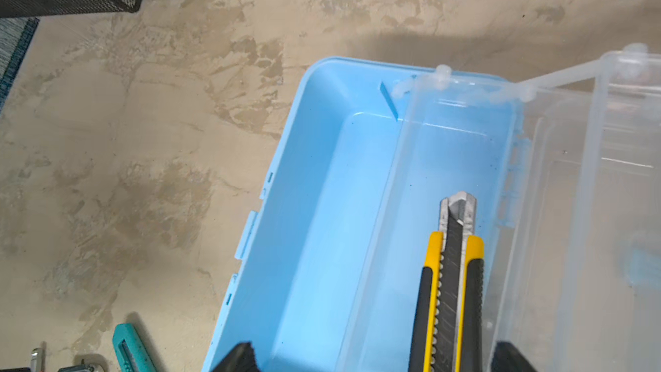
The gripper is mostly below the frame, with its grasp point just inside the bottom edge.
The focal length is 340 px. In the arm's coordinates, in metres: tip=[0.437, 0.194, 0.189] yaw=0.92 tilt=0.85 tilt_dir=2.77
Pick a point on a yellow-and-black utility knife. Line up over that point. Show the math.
Yellow-and-black utility knife: at (448, 319)
Spot straight below the gripper: (418, 339)
Gap right in the picture ~ 0.015 m
Gap up in the picture ~ 0.009 m
Picture right, in the arm's axes = (cos(yaw), sin(yaw)) = (cos(0.92), sin(0.92)) = (0.606, 0.796)
Picture up, in the arm's axes = (-sin(yaw), cos(yaw)) = (-0.796, 0.606)
Move = gap right * picture right + gap up * picture up = 0.015 * (0.606, 0.796) + 0.009 * (-0.796, 0.606) = (0.002, 0.017) m
New position = tip + move = (0.437, 0.194) + (0.002, 0.017) = (0.439, 0.211) m
Length of the move = sqrt(0.002**2 + 0.017**2) = 0.017 m
Already lined up (within 0.02 m)? 0.017 < 0.02, so yes
